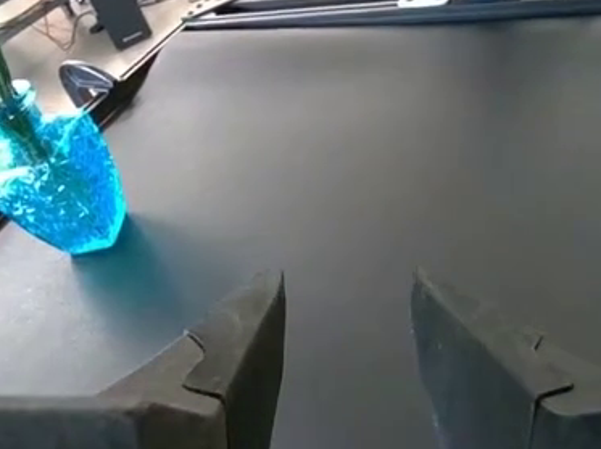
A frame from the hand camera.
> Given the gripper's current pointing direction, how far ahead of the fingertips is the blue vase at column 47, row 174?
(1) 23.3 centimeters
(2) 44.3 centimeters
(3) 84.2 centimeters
(1) 23.3 centimeters
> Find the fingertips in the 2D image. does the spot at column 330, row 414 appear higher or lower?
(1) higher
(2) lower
(2) lower
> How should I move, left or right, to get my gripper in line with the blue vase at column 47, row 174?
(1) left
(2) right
(1) left
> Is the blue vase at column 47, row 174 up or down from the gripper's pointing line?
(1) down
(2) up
(1) down
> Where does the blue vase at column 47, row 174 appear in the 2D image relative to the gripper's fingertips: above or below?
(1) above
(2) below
(1) above
